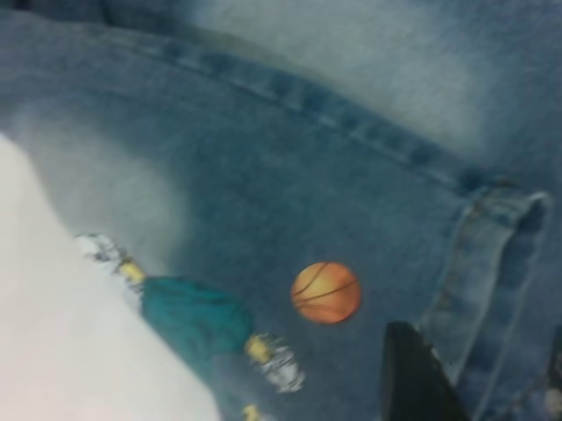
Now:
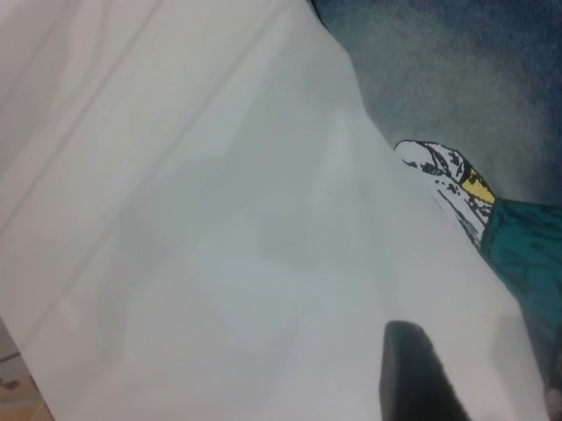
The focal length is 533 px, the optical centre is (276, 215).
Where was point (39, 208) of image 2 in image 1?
out of view
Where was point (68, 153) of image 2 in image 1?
out of view
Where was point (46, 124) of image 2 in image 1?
out of view
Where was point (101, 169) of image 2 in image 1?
out of view
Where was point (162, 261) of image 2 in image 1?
out of view
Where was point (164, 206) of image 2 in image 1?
out of view
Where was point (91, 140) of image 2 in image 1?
out of view
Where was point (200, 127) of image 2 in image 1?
out of view
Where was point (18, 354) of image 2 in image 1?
out of view
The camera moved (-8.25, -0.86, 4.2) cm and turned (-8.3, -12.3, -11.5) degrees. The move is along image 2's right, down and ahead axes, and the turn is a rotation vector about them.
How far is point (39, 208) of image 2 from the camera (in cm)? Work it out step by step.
Same point in image 1: out of view, so can't triangulate
Depth by eye ≈ 37.6 cm
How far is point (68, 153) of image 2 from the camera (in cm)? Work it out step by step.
Same point in image 1: out of view, so can't triangulate
Depth by eye ≈ 37.1 cm
